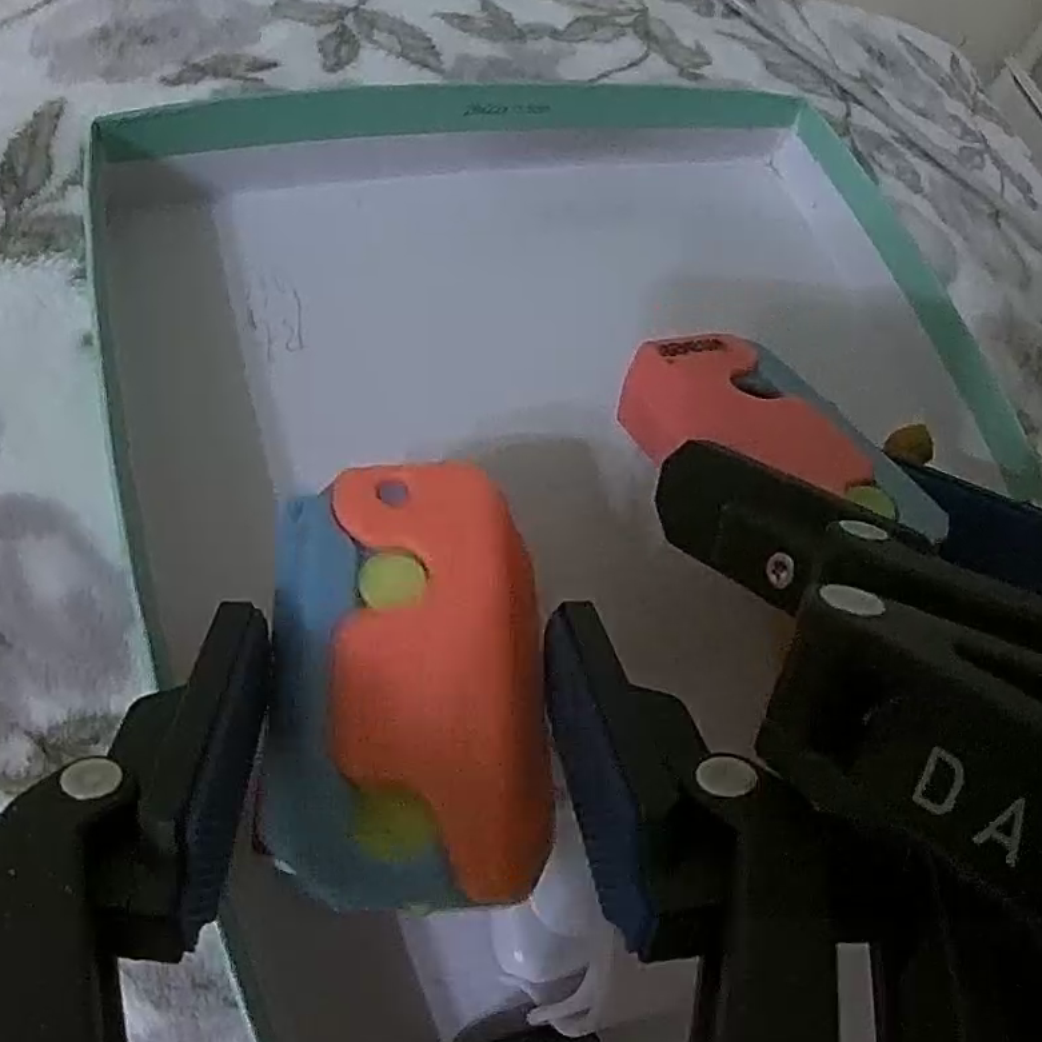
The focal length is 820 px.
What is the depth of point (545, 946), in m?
0.128
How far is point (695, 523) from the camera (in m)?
0.127
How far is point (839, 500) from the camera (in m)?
0.105
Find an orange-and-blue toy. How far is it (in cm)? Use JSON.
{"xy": [406, 754], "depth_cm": 10.3}
